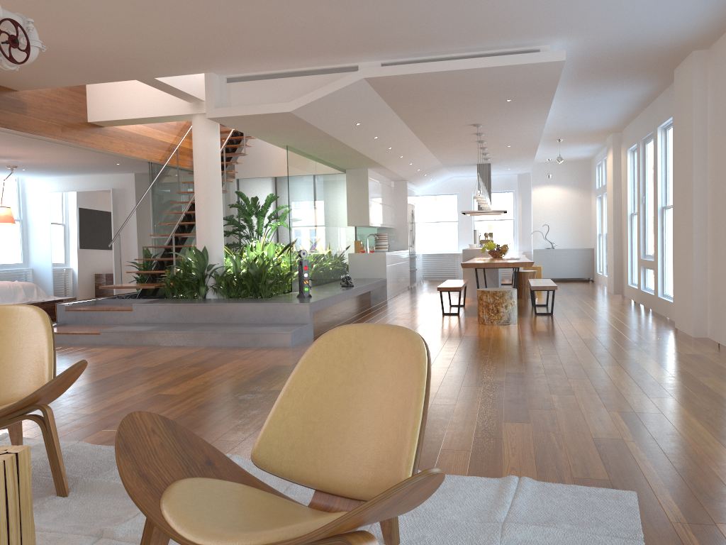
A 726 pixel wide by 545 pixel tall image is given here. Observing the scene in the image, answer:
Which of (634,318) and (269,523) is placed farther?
(634,318)

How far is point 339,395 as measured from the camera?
1.91m

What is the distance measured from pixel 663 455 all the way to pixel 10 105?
6.81 m

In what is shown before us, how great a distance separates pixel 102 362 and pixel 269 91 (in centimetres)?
300

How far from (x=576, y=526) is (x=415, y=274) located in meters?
12.0

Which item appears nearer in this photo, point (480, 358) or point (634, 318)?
point (480, 358)

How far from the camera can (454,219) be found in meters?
15.7

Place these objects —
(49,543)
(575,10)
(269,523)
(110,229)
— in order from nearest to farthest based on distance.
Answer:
(269,523)
(49,543)
(575,10)
(110,229)

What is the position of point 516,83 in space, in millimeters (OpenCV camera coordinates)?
(1520, -1871, 6226)

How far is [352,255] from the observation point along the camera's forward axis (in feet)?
36.0

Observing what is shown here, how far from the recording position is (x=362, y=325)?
2001 millimetres

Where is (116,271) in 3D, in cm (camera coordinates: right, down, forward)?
(-447, -2, 1141)

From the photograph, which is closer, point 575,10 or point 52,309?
point 575,10

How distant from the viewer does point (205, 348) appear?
617 cm

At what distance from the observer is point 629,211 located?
9927 millimetres

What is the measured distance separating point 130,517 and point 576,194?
1365cm

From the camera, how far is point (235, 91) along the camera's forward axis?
630 centimetres

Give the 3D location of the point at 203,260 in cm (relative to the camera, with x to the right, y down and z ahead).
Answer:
(-189, -14, 745)

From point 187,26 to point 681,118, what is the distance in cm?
480

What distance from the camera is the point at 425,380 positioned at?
5.74ft

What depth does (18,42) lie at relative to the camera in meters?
3.81

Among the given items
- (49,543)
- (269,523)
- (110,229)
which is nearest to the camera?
(269,523)

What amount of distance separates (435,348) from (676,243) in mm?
2913
